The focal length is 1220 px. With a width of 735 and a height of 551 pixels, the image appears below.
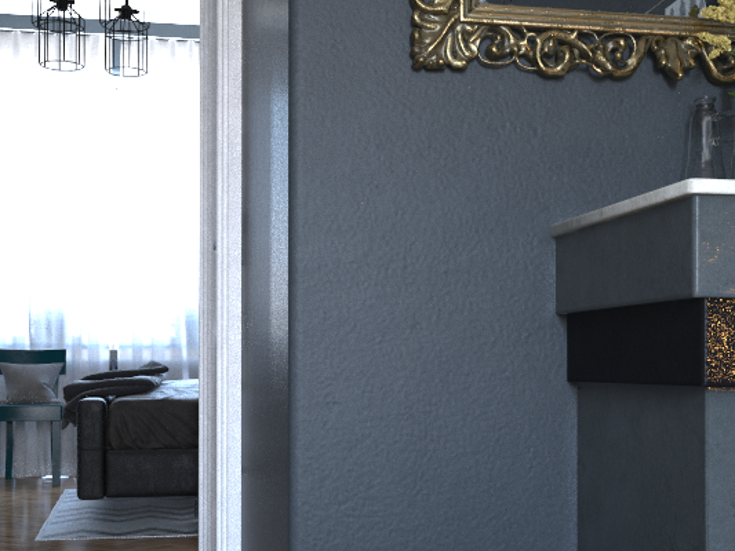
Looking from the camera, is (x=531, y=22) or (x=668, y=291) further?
(x=531, y=22)

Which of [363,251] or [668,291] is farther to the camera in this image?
[363,251]

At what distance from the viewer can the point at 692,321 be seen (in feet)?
5.94

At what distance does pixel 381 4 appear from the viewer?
7.65 feet

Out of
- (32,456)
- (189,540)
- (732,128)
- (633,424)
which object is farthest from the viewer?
(32,456)

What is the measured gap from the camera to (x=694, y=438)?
1839 millimetres

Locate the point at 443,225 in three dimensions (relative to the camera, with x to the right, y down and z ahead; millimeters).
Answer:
(144, -95, 2322)

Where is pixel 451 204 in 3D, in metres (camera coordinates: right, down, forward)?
(0.16, -0.13, 2.33)

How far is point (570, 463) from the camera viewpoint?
2.33 metres

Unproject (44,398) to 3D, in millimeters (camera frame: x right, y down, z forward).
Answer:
(-1921, 738, 7321)

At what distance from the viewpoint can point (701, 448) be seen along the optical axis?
1.81 m

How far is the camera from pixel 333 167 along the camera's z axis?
2.29 metres

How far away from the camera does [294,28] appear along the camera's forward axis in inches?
90.5

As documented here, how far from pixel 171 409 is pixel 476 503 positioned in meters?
3.02

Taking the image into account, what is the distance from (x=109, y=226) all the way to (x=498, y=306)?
5.83m

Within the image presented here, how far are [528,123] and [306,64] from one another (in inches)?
17.3

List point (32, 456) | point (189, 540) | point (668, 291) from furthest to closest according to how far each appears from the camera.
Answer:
point (32, 456)
point (189, 540)
point (668, 291)

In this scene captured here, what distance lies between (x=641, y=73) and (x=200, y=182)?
221 centimetres

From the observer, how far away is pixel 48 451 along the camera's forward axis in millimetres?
7650

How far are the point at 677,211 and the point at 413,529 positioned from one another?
2.69 ft

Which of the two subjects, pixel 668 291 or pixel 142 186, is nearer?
pixel 668 291

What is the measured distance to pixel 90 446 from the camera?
16.2 ft

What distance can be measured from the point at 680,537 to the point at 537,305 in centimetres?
61
